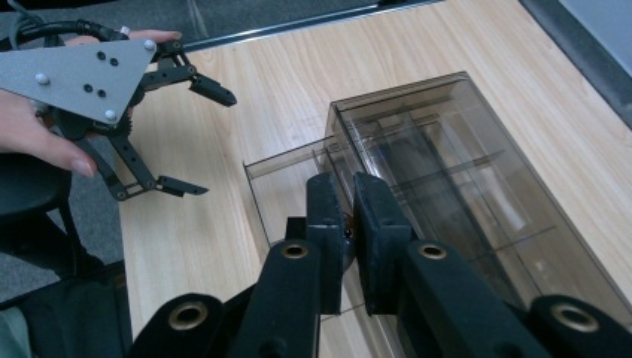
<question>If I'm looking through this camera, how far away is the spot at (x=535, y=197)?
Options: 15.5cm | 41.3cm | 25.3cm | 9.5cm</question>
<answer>25.3cm</answer>
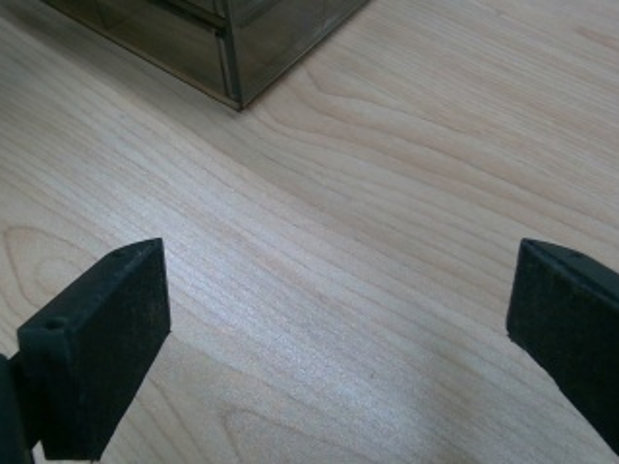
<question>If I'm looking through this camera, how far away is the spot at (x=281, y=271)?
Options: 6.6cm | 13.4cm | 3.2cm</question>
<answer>13.4cm</answer>
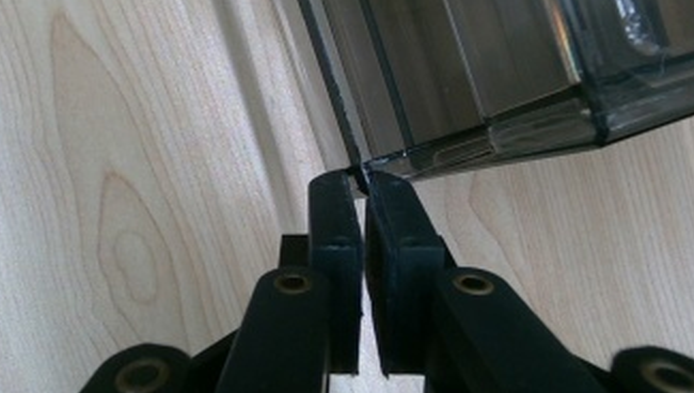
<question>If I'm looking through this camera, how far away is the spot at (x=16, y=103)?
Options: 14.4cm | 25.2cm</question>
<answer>14.4cm</answer>
